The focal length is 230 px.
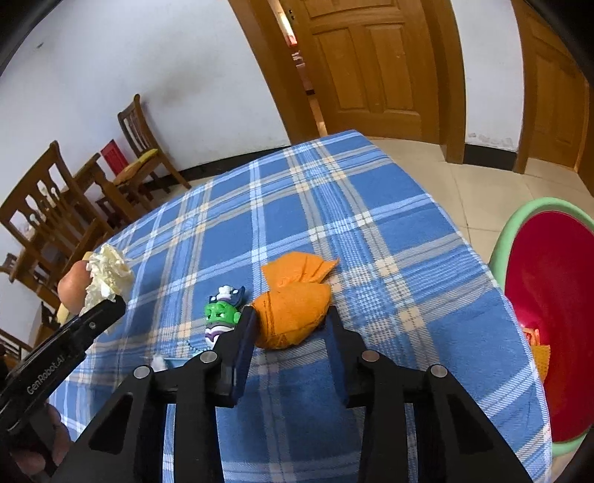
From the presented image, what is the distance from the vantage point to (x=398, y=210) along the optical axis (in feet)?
0.53

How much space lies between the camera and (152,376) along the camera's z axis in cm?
6.0

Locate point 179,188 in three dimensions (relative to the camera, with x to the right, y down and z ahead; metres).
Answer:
(-0.980, -0.574, 1.783)

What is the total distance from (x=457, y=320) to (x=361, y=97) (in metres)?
1.46

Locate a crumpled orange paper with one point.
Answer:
(293,308)

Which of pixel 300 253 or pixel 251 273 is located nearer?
pixel 300 253

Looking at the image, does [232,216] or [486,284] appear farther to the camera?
[232,216]

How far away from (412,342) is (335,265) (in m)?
0.07

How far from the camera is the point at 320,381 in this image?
0.11 meters

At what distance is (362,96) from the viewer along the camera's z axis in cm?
110.8

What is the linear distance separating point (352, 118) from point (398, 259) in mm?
1462

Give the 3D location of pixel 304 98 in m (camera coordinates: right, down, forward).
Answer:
(0.077, -0.923, 1.138)

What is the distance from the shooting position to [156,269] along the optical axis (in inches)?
8.43

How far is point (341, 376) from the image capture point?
7.1cm

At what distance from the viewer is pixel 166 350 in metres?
0.15

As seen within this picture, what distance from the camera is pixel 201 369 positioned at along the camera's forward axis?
0.218 ft

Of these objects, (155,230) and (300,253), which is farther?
(155,230)

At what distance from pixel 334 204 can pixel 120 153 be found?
2.31 m
